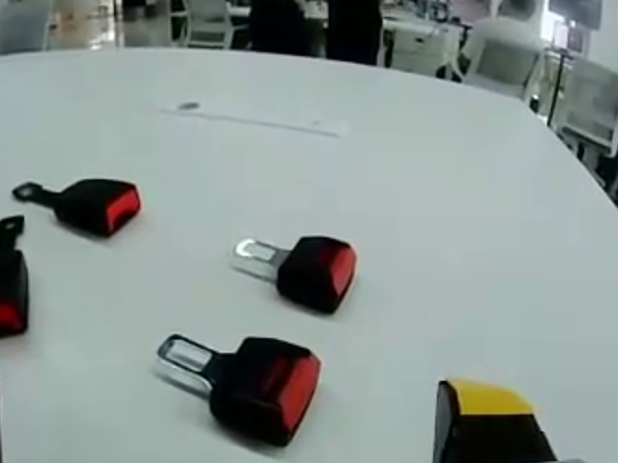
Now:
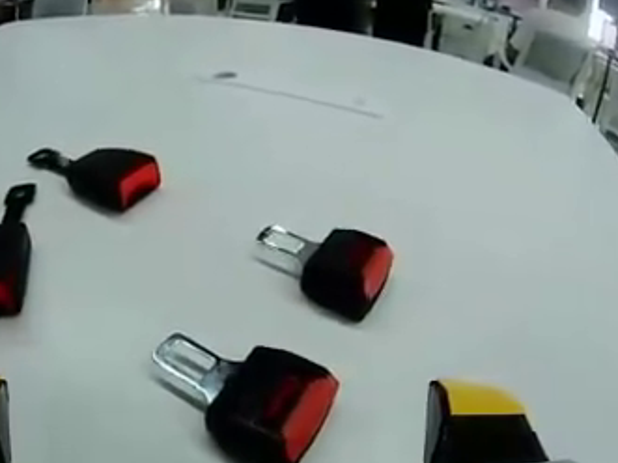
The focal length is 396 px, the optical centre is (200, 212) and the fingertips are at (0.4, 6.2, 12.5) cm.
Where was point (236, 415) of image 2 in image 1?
[237, 393]
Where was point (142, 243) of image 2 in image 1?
[130, 263]
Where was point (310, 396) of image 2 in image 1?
[298, 374]
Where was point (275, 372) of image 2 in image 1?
[265, 358]
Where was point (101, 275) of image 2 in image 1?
[97, 292]
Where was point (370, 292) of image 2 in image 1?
[339, 288]
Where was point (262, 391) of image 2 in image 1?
[254, 375]
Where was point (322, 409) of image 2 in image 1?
[310, 384]
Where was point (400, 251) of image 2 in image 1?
[361, 251]
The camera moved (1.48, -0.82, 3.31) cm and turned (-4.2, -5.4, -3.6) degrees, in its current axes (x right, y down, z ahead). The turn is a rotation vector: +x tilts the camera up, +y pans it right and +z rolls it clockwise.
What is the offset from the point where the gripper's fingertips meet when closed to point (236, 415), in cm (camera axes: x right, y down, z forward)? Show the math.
In image 1: (237, 393)
Lens distortion: large, but it has little effect on this depth
Without the rotation = (237, 393) rotated by (4.2, 5.4, 3.6) degrees = (263, 364)
Parallax in y = 364 − 415 = -51 px
Pixels from centre = 364 − 212 = 152 px
Depth = (focal length × move down − pixels from centre × move ahead) ÷ parallax = (396 × (-0.82) − 152 × 3.31) ÷ (-51) = (-324.72 − 503.12) ÷ (-51) = -827.84 ÷ (-51) = 16.2 cm
Right of the camera ≈ 1.6 cm
Down from the camera ≈ 9.2 cm
Offset = (right, down, depth) − fingertips = (1.6, 9.2, 16.2) − (0.4, 6.2, 12.5) = (1.2, 3.0, 3.7) cm
If I closed now, would that point be between the fingertips? no
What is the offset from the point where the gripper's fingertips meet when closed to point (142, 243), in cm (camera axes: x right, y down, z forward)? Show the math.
In image 1: (130, 263)
Lens distortion: small
Without the rotation = (130, 263) rotated by (4.2, 5.4, 3.6) degrees = (166, 230)
Parallax in x = 166 − 142 = 24 px
Pixels from centre = 166 − 200 = -34 px
Depth = (focal length × move right − pixels from centre × move ahead) ÷ parallax = (396 × 1.48 − (-34) × 3.31) ÷ 24 = (586.08 − (-112.54)) ÷ 24 = 698.62 ÷ 24 = 29.1 cm
Right of the camera = (x − centre x) × depth ÷ focal length = (142 − 200) × 29.1 ÷ 396 = -4.3 cm
Down from the camera = (y − centre y) × depth ÷ focal length = (243 − 212) × 29.1 ÷ 396 = 2.3 cm
Offset = (right, down, depth) − fingertips = (-4.3, 2.3, 29.1) − (0.4, 6.2, 12.5) = (-4.7, -3.9, 16.6) cm
If I closed now, would that point be between the fingertips? no
